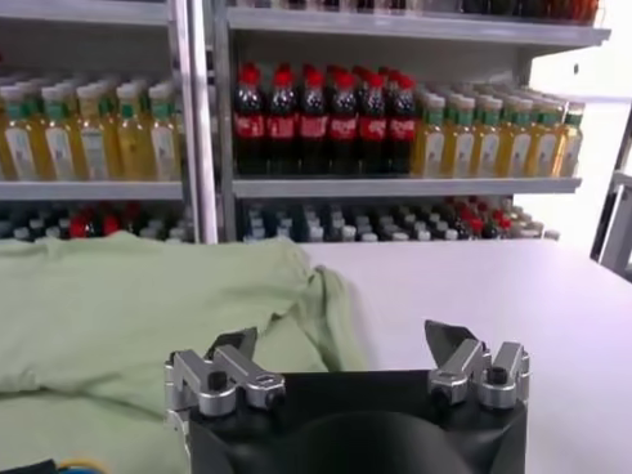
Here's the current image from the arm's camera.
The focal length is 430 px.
(1) Pick the nearer of pixel <240, 206> and the shirt located at <71, 322>.
Solution: The closer one is the shirt located at <71, 322>.
(2) Next, the distance between the shirt located at <71, 322> and pixel <50, 293>.
Solution: Best guess: 2 inches.
(3) Can you see whether pixel <171, 138> or pixel <291, 200> is farther from the camera?
Solution: Pixel <291, 200> is more distant.
(4) Looking from the camera, how much further away is pixel <317, 214> than pixel <50, 293>?
Solution: Something like 33 inches.
(5) I need the actual distance from pixel <171, 138> to pixel <240, 206>, not the on-screen one.
Solution: I'd say 12 inches.
(6) What's the depth of pixel <157, 143> in this frame?
Solution: Looks like 37 inches.
